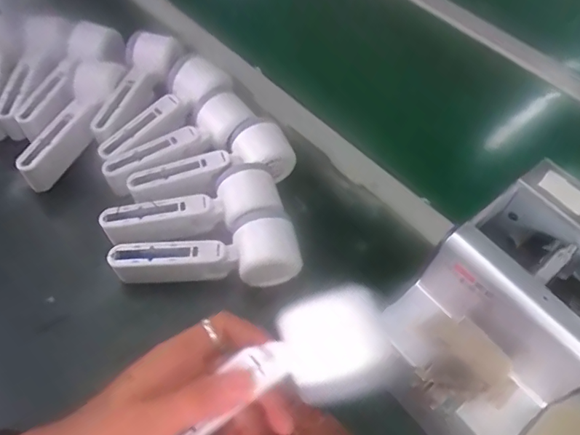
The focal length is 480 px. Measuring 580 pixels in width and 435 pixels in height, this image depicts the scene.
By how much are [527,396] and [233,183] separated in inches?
11.50

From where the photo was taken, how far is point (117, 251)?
416 millimetres

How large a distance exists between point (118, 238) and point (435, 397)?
0.29m

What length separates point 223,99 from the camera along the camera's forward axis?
1.654 feet

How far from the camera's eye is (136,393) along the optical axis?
280mm

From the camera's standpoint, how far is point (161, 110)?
0.49 metres

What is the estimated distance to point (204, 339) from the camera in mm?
308

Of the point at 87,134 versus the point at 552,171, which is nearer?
the point at 552,171

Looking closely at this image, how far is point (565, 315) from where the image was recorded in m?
0.30

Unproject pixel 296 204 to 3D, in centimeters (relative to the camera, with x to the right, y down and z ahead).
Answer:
(0.7, -1.4, 54.0)

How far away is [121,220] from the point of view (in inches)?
17.12

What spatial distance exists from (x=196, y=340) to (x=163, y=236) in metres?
0.16

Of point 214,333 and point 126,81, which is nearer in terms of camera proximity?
point 214,333

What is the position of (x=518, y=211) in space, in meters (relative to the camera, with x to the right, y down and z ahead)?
(0.179, -0.005, 0.379)

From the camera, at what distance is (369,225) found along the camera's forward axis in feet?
1.68

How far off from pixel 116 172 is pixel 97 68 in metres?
0.12

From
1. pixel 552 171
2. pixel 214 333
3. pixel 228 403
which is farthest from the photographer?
pixel 552 171

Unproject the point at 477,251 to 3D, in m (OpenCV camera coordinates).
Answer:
(0.125, 0.023, 0.322)

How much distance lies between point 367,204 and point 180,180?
0.20 m

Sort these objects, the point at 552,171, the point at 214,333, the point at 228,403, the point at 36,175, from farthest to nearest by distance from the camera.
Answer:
the point at 36,175 > the point at 552,171 > the point at 214,333 > the point at 228,403

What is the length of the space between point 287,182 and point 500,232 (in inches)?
9.16

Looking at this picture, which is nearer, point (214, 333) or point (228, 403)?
point (228, 403)

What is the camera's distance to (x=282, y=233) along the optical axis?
43.0cm
